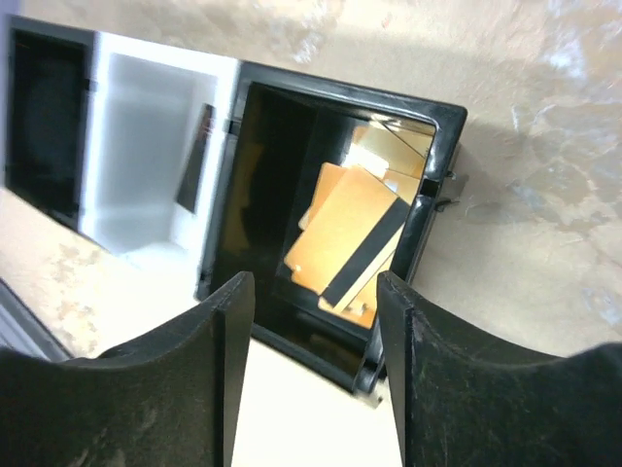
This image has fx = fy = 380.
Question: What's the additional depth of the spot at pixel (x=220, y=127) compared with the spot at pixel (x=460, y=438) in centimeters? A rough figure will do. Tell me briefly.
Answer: About 14 cm.

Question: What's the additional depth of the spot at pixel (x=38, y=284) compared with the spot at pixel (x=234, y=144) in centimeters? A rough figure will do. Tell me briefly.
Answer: About 27 cm.

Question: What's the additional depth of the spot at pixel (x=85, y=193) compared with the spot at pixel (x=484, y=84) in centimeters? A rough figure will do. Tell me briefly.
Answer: About 6 cm.

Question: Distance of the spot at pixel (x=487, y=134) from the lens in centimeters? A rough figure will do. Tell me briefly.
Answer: 22 cm, roughly.

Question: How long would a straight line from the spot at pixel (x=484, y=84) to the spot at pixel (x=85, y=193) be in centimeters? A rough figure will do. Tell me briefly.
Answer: Around 28 cm.

